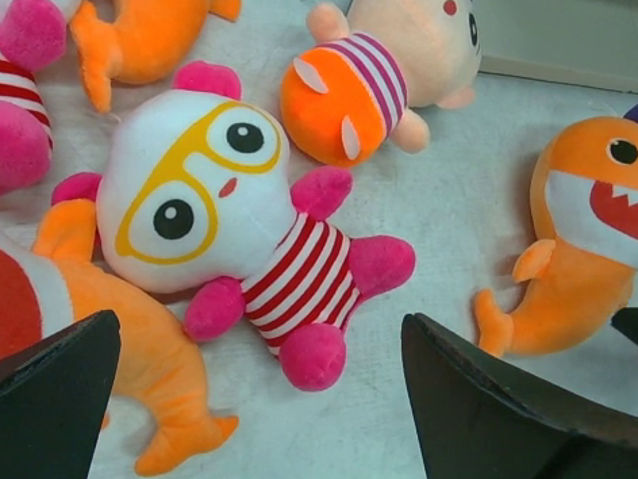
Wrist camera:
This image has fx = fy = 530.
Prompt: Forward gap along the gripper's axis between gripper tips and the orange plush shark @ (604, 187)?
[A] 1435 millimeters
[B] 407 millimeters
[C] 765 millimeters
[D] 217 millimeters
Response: [D]

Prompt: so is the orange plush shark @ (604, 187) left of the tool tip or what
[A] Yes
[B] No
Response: [B]

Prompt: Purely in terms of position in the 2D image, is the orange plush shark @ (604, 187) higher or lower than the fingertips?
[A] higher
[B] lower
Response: [A]

